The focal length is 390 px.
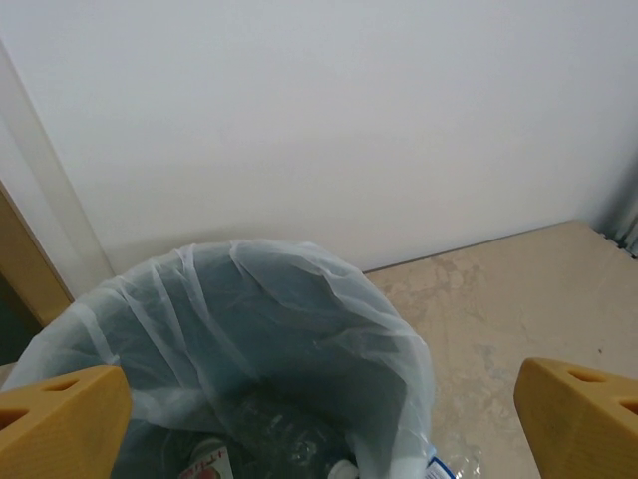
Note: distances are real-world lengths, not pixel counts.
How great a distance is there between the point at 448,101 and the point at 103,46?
0.41 meters

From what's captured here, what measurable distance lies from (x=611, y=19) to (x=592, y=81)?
0.08 m

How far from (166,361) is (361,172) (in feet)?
1.16

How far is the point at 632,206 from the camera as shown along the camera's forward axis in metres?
0.74

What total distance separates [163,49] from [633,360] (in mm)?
711

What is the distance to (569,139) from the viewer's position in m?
0.63

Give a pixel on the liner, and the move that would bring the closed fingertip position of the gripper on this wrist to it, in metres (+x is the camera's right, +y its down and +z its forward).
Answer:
(299,299), offset (-0.014, 0.018, 0.231)

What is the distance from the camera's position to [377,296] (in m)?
0.28

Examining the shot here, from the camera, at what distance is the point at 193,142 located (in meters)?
0.45

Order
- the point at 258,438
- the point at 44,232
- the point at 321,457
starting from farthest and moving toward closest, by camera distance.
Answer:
the point at 44,232 > the point at 258,438 > the point at 321,457

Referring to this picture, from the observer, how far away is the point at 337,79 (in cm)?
45.5

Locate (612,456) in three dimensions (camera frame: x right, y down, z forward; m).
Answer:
(0.049, 0.036, 0.064)

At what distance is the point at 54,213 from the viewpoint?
0.46 m

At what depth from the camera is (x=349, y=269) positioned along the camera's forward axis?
292 millimetres

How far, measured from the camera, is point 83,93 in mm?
387

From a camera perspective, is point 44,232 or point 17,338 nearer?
point 44,232

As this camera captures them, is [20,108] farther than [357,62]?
No

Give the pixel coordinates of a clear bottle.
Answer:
(283, 431)

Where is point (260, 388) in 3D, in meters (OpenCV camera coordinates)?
(-0.057, 0.160, 0.409)
